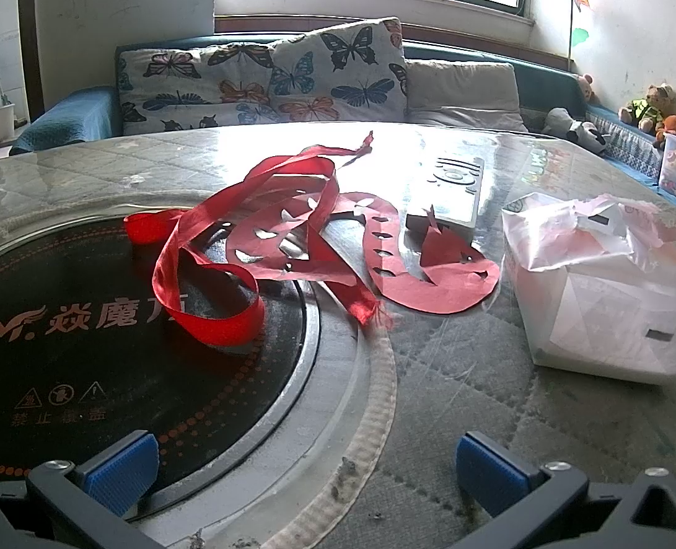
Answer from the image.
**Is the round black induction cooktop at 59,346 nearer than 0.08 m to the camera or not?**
no

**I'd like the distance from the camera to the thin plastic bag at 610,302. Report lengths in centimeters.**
16.5 cm

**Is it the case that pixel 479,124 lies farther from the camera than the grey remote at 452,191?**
yes

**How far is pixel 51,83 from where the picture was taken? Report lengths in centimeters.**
153.7 cm

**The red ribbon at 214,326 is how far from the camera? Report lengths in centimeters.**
18.8 cm

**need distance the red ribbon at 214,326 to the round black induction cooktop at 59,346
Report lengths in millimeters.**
76 mm

